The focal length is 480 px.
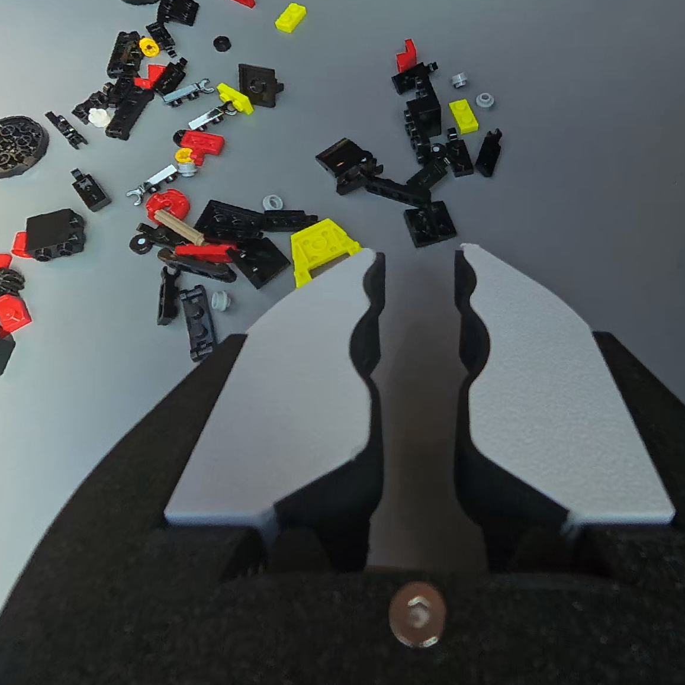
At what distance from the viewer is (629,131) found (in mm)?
178

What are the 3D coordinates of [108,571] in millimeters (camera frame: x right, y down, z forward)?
(-26, 26, 66)

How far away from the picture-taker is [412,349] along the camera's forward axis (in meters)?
0.169

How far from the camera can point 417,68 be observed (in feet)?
0.652

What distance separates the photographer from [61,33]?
9.96 inches

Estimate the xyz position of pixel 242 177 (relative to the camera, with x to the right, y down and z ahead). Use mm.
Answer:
(-41, -72, 205)

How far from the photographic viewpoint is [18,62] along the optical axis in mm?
250

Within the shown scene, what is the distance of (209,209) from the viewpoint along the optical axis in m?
0.197

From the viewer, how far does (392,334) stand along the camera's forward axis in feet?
0.564

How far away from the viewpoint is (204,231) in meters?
0.195

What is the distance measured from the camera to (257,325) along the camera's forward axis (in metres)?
0.100

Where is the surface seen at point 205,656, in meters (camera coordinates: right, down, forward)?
(-0.012, 0.030, 0.053)
